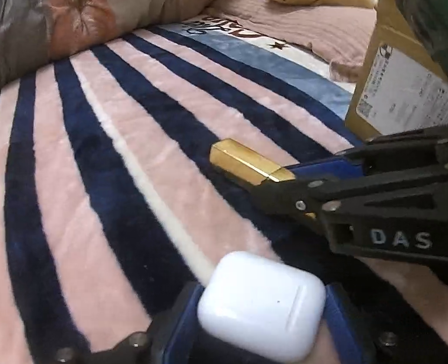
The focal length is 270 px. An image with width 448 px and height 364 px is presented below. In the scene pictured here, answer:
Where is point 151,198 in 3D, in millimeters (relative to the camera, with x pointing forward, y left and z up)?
(155, 43, -9)

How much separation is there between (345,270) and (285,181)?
0.189 ft

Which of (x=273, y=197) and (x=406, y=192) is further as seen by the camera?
(x=273, y=197)

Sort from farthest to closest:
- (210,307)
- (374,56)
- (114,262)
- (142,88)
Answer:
(142,88), (374,56), (114,262), (210,307)

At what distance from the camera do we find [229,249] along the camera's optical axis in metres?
0.13

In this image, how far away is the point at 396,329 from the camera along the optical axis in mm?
97

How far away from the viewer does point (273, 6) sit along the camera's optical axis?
443 mm

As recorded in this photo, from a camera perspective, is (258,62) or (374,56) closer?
(374,56)

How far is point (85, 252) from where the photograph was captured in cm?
12.6

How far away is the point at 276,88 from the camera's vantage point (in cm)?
27.2

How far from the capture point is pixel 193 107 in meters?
0.23

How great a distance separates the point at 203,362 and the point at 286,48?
1.409 feet

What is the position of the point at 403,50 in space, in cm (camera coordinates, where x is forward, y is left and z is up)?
(14.4, -12.3, 10.3)

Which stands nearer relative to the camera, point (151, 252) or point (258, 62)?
point (151, 252)

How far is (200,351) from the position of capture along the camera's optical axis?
9.6cm

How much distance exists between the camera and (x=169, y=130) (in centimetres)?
20.6

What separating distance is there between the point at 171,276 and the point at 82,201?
0.08m

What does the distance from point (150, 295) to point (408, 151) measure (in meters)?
0.15

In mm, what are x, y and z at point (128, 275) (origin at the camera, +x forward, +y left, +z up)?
(119, 48, -44)

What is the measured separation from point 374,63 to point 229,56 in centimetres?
22.3

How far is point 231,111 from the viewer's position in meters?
0.23

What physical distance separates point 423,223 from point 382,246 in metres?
0.02

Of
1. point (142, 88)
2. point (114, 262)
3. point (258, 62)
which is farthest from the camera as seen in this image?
point (258, 62)
